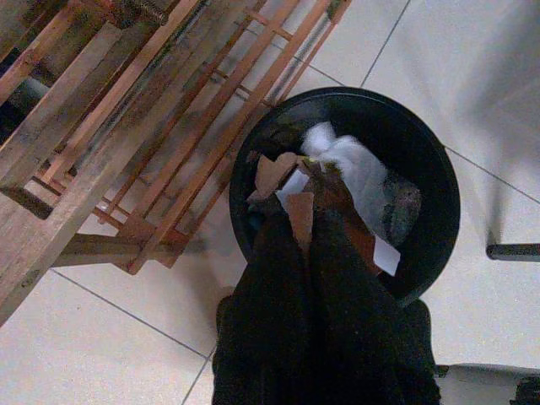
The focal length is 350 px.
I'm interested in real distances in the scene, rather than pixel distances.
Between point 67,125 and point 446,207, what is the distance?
0.402 m

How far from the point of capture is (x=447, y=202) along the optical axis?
1.374 ft

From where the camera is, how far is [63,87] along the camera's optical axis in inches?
8.16

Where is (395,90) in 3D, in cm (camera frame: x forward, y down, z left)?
(68.6, -22.2, -24.5)

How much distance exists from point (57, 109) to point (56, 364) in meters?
0.542

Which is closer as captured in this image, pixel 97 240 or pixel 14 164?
pixel 14 164

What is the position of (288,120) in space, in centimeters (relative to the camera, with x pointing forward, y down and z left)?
(44.5, -10.5, -2.0)

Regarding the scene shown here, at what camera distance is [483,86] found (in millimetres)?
700

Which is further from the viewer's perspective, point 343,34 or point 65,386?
point 343,34

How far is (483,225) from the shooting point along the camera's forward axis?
0.667 metres

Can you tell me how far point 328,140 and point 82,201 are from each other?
0.377 meters

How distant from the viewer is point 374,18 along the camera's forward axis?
69.3cm

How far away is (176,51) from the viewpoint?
219 mm

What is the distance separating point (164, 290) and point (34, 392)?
0.262 meters

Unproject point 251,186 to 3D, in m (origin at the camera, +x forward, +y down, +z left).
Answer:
(0.477, -0.020, 0.029)

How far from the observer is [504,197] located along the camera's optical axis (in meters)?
0.678

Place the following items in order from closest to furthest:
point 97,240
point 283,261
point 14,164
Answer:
1. point 283,261
2. point 14,164
3. point 97,240

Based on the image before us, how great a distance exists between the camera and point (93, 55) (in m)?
0.215

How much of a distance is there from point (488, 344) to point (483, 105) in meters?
0.466

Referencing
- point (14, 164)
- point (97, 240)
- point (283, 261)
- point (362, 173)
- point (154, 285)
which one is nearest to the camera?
point (283, 261)

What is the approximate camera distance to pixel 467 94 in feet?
2.284

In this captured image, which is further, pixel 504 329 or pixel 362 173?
pixel 504 329

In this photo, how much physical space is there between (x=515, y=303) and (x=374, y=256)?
46.8 cm
